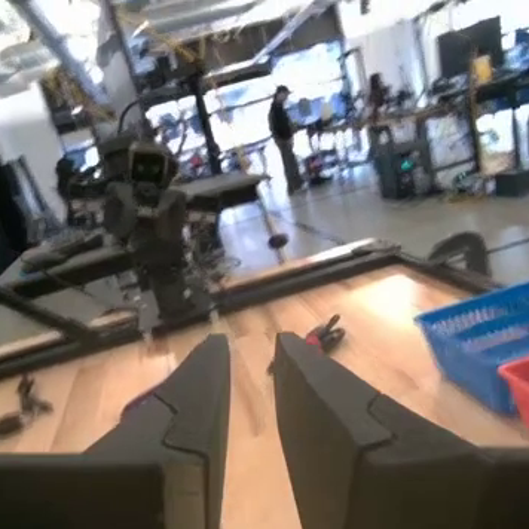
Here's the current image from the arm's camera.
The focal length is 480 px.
lateral move to align with the blue basket at 486,332 = Right: 254 millimetres
the blue basket at 486,332 forward offset from fingertips along the gripper's pointing direction = 312 millimetres
